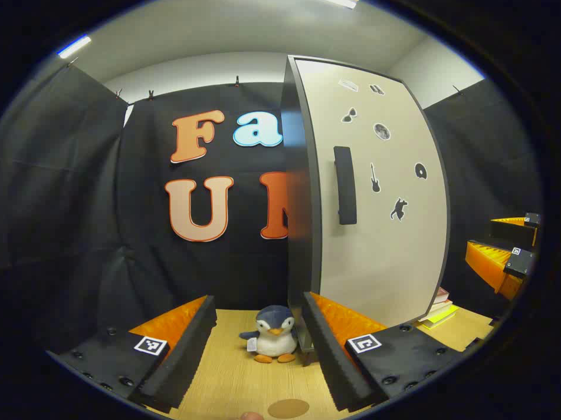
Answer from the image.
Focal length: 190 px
Please tell me the depth of the tall pale cabinet at x=382, y=233 as seen from the camera. [m] Reply in plain English.
Approximately 0.325 m.
For this photo, is the point at x=190, y=93 or the small penguin plush at x=272, y=334 closer to the camera? Reply in plain English.
Closer: the small penguin plush at x=272, y=334
Estimate depth: the point at x=255, y=202. [m] Reply in plain English.
I'd say 0.767 m.
Tell me which of the point at x=190, y=129 and the point at x=328, y=85 is more distant from the lens. Reply in plain English.
My answer is the point at x=190, y=129.
What's the distance from my viewpoint to the point at x=210, y=346? [m] Reply in plain English.
0.449 m, roughly.
Camera-to-point at x=141, y=317 range? [m] Reply in plain English.
Roughly 0.628 m.
So is the point at x=239, y=179 further from the camera than 1 m, would you say?
no
